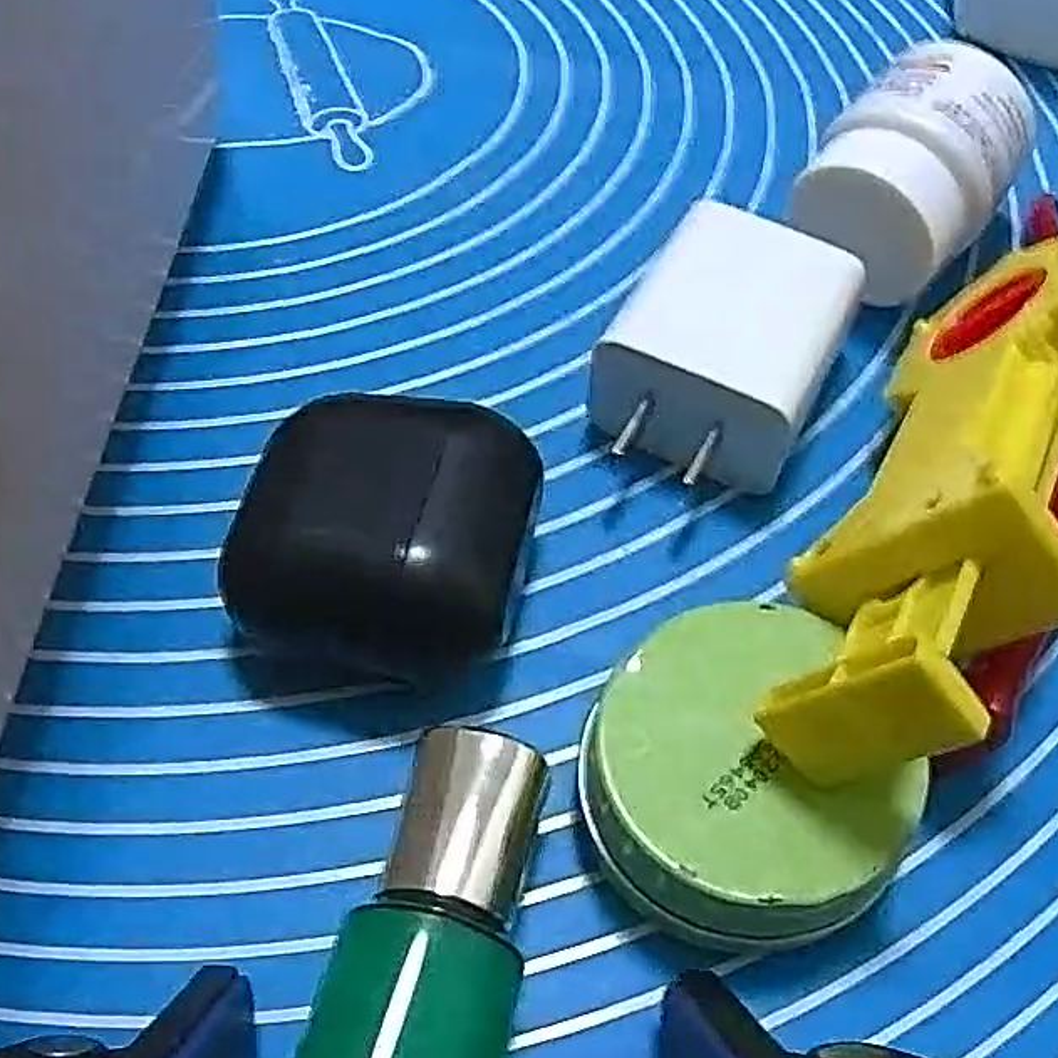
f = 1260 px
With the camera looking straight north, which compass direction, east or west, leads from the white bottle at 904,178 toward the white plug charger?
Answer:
west
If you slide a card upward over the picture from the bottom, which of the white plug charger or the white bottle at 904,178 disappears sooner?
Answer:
the white plug charger
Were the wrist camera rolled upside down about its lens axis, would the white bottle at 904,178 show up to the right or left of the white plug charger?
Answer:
left
